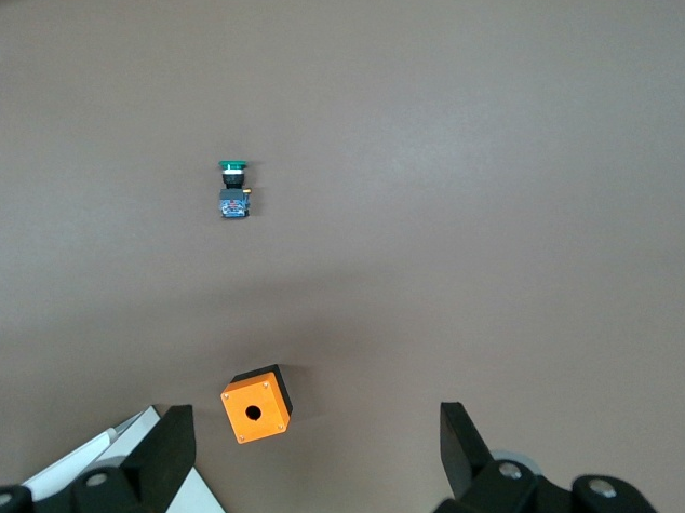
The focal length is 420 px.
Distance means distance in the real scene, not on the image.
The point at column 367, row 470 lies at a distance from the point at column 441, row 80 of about 589 millimetres.
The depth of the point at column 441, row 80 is 571 millimetres.
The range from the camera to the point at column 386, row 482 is 650 millimetres.
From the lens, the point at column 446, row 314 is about 611 millimetres away.
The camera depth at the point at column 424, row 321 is 614 millimetres.
